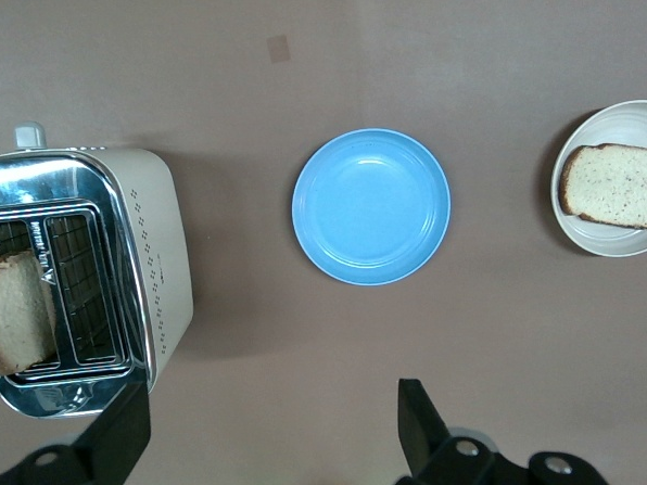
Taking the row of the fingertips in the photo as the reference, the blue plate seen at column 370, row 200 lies above it.
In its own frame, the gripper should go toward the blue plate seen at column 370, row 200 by 10 centimeters right and 7 centimeters up.
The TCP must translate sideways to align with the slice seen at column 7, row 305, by 24 centimeters left.
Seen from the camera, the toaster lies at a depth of 36 centimeters.
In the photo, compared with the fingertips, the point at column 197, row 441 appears lower.
